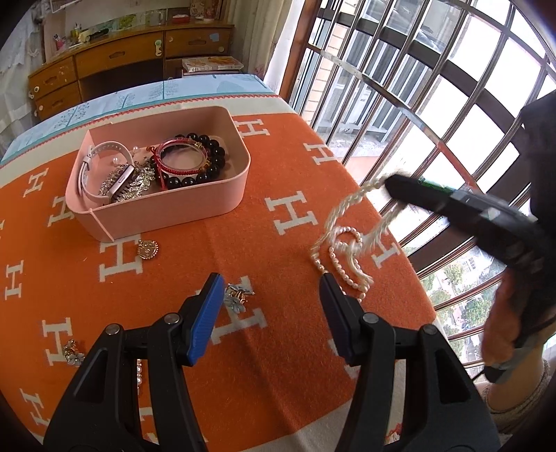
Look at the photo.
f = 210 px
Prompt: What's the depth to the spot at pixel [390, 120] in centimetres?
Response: ~150.1 centimetres

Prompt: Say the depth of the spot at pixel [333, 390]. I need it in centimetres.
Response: ~12.6 centimetres

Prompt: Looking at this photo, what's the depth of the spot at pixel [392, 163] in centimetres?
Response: ~55.9 centimetres

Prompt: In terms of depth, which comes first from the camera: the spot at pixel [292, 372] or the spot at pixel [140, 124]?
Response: the spot at pixel [292, 372]

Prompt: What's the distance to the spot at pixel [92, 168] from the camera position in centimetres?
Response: ~17.4 centimetres

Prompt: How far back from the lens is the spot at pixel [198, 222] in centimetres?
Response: ~18.7 centimetres

